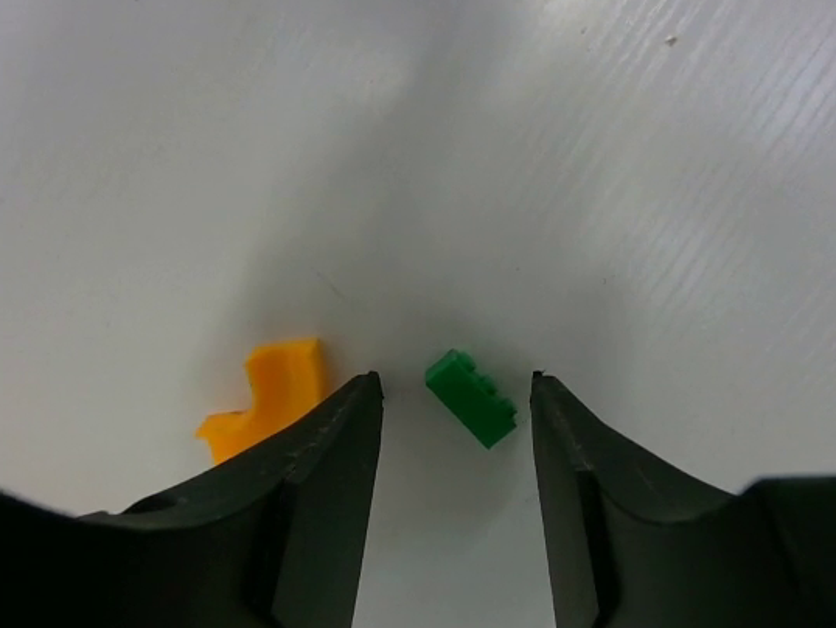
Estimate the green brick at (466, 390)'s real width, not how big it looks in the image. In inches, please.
About 0.5 inches

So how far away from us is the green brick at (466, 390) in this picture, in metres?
About 0.149 metres

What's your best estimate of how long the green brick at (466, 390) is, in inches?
About 1.0 inches

